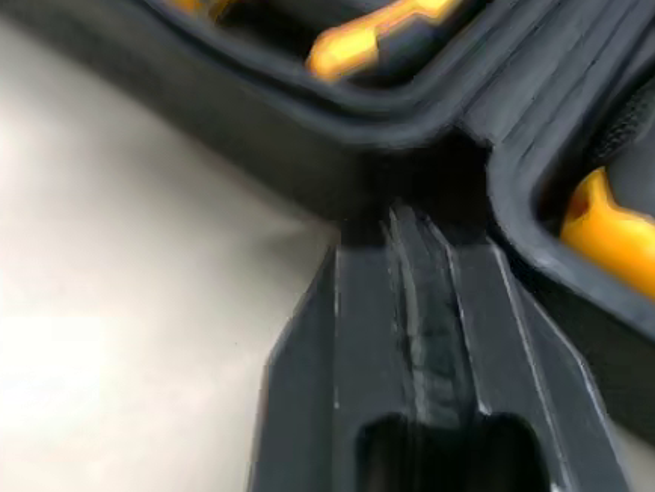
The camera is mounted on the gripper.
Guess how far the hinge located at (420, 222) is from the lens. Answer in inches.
2.9
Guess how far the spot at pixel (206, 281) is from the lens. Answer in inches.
4.1
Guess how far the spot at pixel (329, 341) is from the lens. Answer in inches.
2.4
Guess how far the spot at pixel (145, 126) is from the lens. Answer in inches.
4.7
